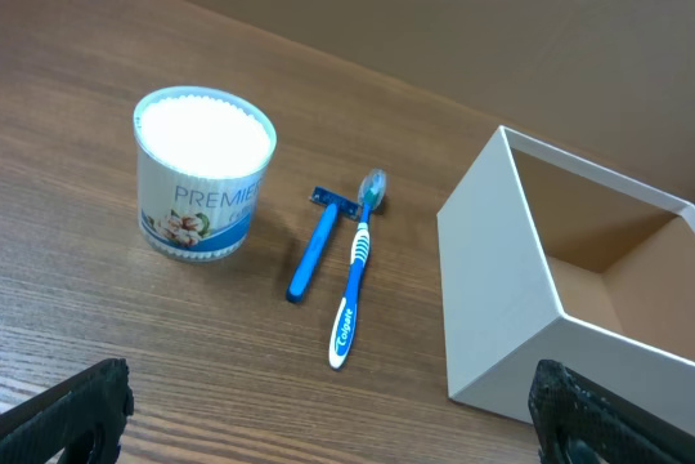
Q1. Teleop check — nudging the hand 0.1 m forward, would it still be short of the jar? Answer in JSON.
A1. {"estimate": true}

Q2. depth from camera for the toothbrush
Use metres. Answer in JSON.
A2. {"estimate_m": 0.288}

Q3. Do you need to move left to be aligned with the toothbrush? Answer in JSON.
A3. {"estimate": false}

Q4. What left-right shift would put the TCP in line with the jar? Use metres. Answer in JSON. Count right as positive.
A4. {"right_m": -0.068}

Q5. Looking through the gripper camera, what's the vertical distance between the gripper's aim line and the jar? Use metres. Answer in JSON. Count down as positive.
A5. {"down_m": -0.002}

